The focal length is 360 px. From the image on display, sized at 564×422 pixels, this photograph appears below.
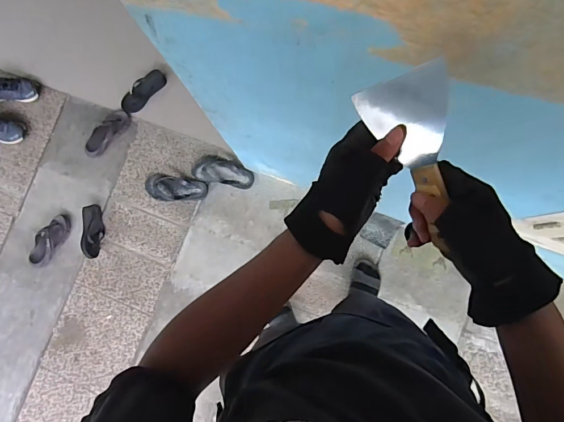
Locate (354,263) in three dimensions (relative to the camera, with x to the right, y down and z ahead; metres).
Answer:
(0.300, 0.218, 1.501)

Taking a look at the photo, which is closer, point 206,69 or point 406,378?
point 406,378

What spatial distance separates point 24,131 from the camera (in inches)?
69.20

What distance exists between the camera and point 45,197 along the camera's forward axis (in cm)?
172.5

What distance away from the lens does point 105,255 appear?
5.383ft

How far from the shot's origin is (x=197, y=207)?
1630 mm

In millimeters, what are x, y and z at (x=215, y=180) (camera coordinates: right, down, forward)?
(-304, -139, 1622)

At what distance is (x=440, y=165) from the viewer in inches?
15.03

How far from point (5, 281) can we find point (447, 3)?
6.738 ft

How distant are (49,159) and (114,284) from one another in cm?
71.9

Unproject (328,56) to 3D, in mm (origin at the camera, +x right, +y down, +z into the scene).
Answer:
(62, -210, 495)

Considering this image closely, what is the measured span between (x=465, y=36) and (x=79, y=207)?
1691 millimetres

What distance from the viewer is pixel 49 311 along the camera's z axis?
5.412ft

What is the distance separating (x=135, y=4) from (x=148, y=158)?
4.023 feet

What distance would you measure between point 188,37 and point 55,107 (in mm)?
1567

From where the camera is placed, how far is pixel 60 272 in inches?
64.23

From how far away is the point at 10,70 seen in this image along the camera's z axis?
190.5cm

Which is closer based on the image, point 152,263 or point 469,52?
point 469,52

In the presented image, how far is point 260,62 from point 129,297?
4.543 feet

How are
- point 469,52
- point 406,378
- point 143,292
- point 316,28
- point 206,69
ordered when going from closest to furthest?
1. point 406,378
2. point 469,52
3. point 316,28
4. point 206,69
5. point 143,292

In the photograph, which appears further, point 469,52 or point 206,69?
point 206,69

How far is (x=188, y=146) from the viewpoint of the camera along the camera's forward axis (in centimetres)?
167.3

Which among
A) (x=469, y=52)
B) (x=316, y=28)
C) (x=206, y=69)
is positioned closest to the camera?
(x=469, y=52)
